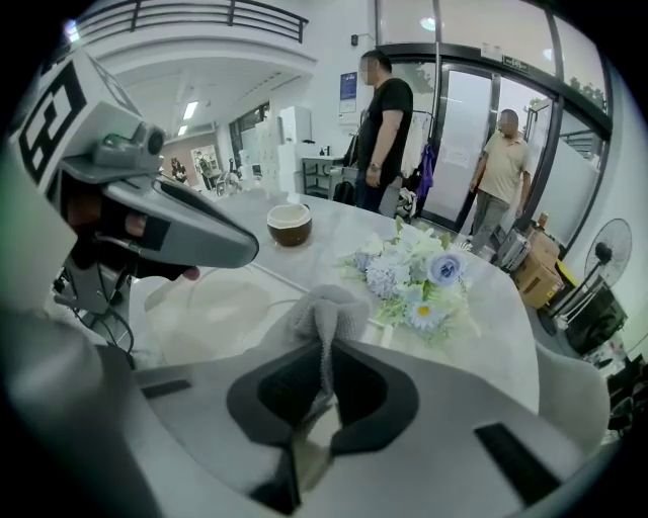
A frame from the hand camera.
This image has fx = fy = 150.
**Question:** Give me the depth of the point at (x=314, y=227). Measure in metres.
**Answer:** 0.398 metres

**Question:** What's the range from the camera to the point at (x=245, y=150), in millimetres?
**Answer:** 3383 millimetres

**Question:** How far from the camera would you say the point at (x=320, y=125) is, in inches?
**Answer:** 83.2 inches

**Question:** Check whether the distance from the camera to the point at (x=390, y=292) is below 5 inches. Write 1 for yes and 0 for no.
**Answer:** 0

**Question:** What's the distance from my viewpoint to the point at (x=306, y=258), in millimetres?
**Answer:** 301 millimetres

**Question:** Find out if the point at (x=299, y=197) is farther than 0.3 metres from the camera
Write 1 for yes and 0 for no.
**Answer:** 1

